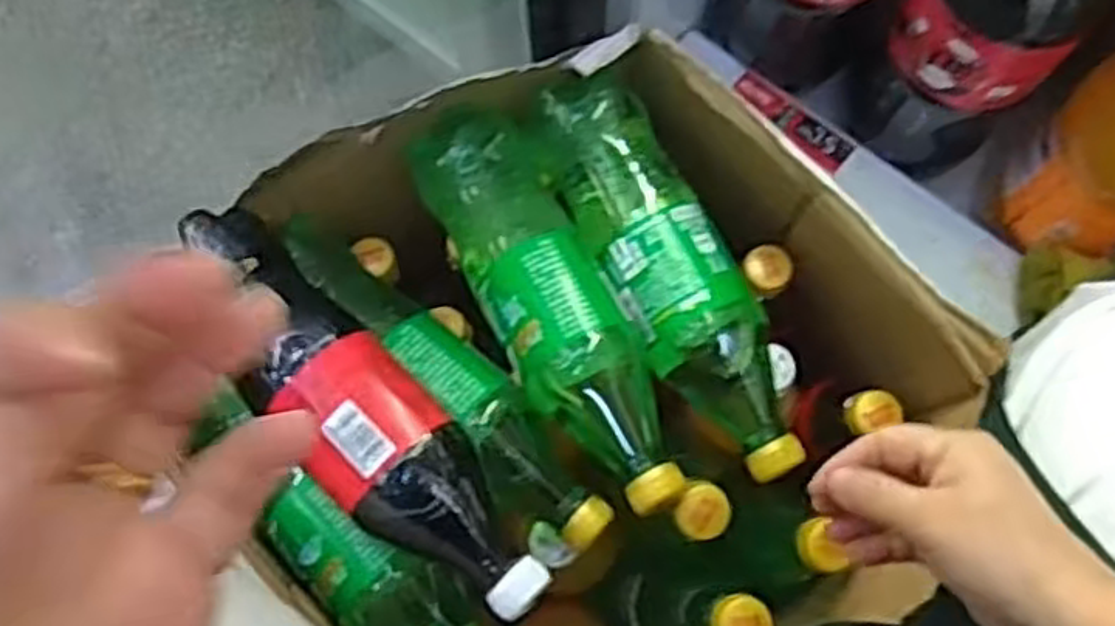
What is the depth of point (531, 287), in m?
0.546
